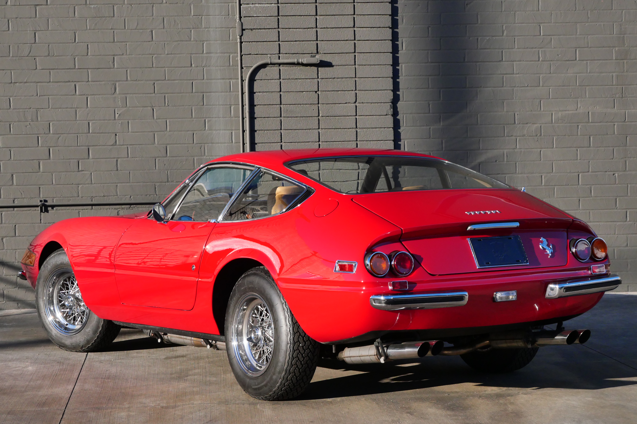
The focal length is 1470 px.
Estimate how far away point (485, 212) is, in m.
6.912
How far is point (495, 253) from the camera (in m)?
7.003
